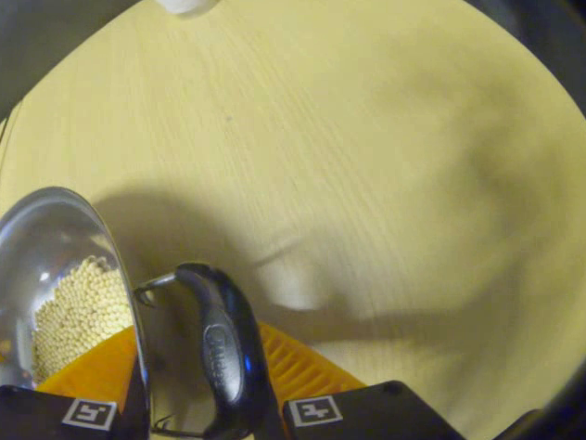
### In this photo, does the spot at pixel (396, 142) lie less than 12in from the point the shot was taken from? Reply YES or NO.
YES.

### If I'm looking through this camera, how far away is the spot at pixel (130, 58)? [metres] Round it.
0.26m.

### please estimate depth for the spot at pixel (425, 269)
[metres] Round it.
0.16m.

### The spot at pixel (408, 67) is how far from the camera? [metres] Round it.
0.18m.

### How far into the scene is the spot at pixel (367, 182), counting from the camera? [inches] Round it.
7in.

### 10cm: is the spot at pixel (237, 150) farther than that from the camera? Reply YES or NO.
YES.

